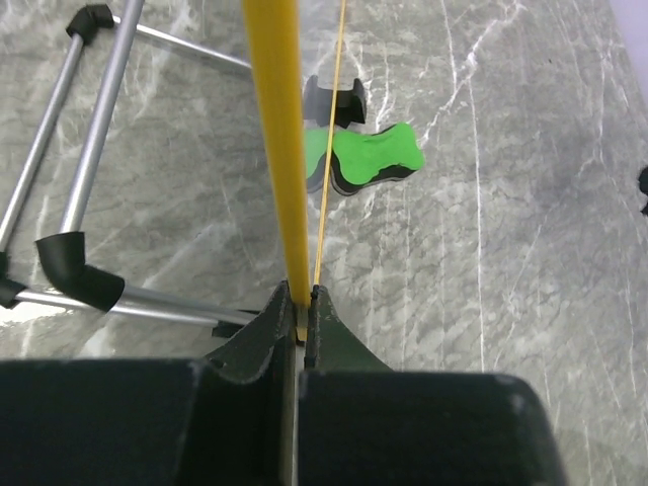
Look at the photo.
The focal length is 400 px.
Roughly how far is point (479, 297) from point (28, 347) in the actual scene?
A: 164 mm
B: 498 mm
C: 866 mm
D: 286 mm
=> D: 286 mm
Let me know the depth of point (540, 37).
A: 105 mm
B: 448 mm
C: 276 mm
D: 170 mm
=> B: 448 mm
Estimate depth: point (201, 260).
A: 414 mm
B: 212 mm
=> B: 212 mm
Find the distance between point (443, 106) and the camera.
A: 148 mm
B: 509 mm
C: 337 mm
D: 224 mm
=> C: 337 mm
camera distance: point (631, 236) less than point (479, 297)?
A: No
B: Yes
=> A: No
